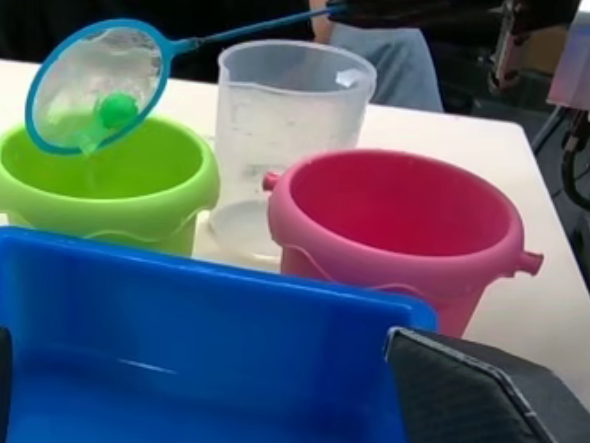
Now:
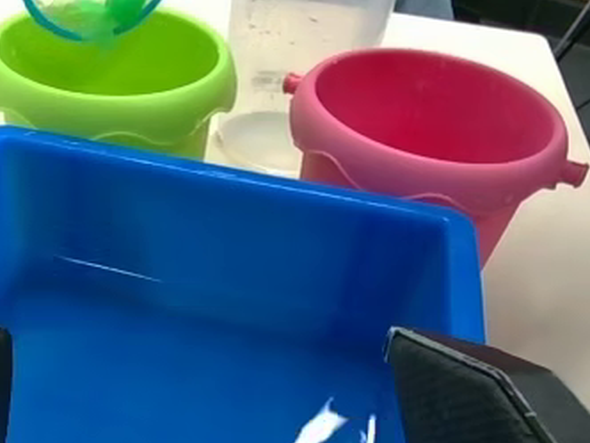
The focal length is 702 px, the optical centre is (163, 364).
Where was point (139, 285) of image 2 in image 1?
[131, 370]
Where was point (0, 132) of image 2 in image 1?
[2, 232]
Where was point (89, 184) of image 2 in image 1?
[83, 279]
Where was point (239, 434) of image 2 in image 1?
out of view
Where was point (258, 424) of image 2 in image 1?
out of view
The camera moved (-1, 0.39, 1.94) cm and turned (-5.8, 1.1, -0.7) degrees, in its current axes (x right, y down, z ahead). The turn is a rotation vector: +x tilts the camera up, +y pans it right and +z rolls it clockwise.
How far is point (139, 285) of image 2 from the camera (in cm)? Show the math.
Match in image 1: (131, 370)
Lens distortion: small
Corrected for the turn = (131, 370) rotated by (5.8, -1.1, 0.7) degrees = (118, 298)
Disparity in x = 118 − 139 = -21 px
Pixels from centre = 118 − 163 = -45 px
Depth = (focal length × move right − pixels from centre × move ahead) / disparity = (702 × (-1) − (-45) × 1.94) / (-21) = (-702 − (-87.3)) / (-21) = -614.7 / (-21) = 29.3 cm
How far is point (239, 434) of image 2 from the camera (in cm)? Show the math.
Match in image 1: out of view, so can't triangulate
Depth by eye ≈ 25.8 cm
